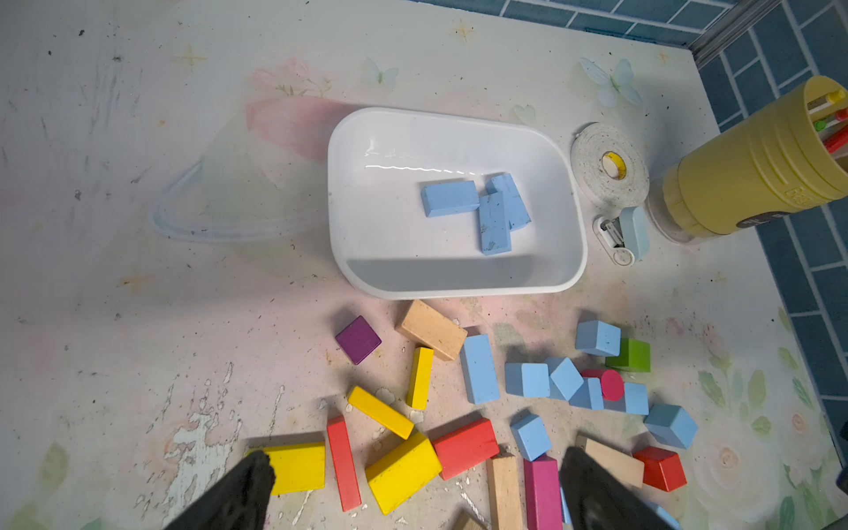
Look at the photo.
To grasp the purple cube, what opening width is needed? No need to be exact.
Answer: The purple cube: about 3 centimeters.
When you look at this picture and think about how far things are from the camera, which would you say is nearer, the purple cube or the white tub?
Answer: The purple cube.
